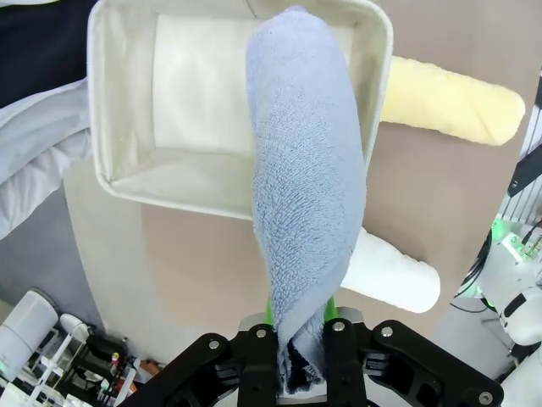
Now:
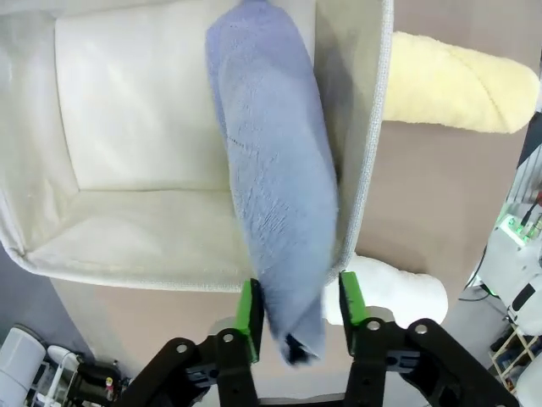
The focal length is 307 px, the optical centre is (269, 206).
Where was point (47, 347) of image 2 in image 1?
[61, 314]
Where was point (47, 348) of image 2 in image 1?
[59, 316]
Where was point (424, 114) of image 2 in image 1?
[424, 121]
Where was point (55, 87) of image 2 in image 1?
[150, 65]
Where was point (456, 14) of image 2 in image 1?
[463, 49]
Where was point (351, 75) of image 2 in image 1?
[369, 85]
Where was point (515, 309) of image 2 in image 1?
[506, 315]
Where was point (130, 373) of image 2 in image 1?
[137, 352]
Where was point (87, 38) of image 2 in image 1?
[183, 33]
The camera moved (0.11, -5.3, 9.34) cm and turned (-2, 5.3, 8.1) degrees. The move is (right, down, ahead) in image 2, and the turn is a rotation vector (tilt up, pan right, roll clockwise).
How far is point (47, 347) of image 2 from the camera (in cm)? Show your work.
In image 1: (61, 314)
Lens distortion: too large to triangulate
Estimated depth ≈ 199.5 cm
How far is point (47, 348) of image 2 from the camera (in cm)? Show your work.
In image 1: (59, 316)
Lens distortion: too large to triangulate
Estimated depth ≈ 199.0 cm
